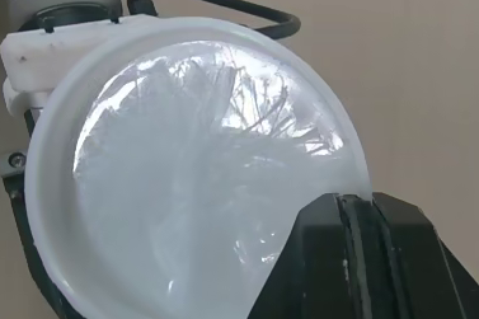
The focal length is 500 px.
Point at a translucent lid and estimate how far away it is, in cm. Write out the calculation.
Pixel: (182, 146)
Edges: (78, 310), (287, 50)
Apparent size = √((287 − 78)² + (310 − 50)²) = 334 px
True size ≈ 6.7 cm
Distance from the camera = focal length × true size ÷ apparent size = 500 × 6.7 ÷ 334 = 10.0 cm
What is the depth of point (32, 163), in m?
0.095
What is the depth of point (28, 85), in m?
0.170
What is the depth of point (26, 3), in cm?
20.6
